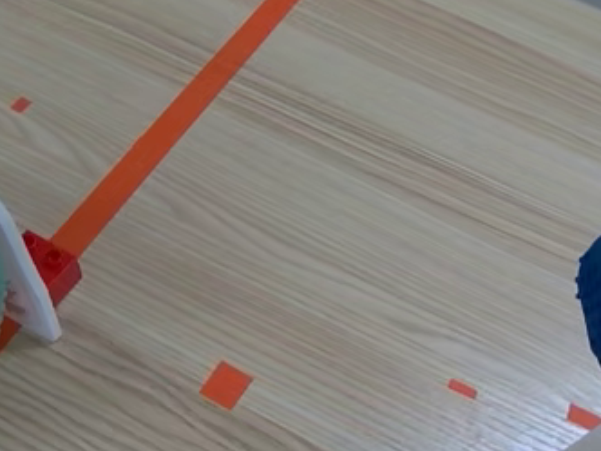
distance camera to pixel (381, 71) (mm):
476
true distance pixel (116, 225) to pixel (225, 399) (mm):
117
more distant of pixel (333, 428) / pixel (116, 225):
pixel (116, 225)
